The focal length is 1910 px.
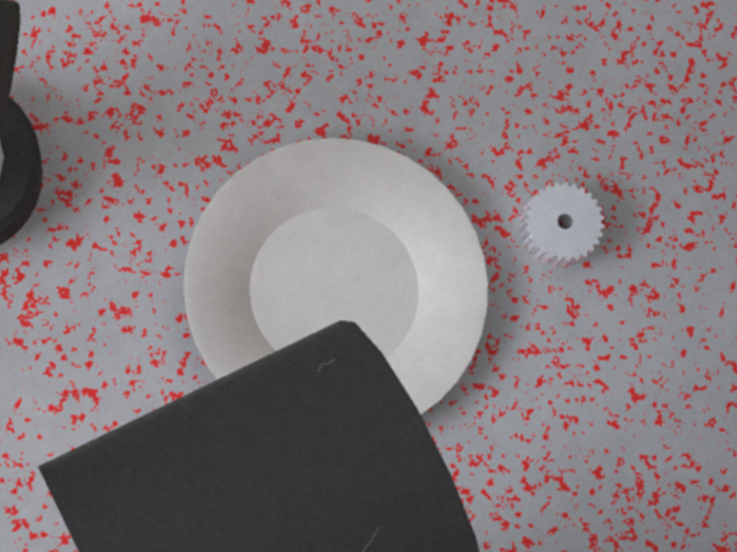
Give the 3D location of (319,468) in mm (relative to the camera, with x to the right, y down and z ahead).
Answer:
(-13, 50, 498)

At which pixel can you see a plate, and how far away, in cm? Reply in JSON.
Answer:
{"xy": [338, 260], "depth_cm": 101.3}

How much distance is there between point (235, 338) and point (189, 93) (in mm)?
137

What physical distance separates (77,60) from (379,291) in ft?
0.67

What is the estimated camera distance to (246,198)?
1004 mm

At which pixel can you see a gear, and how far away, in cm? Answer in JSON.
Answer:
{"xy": [570, 215], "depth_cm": 101.9}

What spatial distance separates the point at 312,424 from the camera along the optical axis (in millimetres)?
505

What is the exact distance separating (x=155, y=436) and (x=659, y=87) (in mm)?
607

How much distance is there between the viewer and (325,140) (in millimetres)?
1012

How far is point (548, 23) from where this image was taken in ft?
3.47

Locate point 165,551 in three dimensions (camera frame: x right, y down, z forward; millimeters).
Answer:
(-52, 71, 489)

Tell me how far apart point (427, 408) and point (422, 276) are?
0.238 ft

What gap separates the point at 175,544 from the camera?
1.607 ft

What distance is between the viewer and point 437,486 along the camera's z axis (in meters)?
0.50

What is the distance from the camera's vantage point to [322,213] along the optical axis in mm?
1017

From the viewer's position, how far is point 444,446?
1005mm
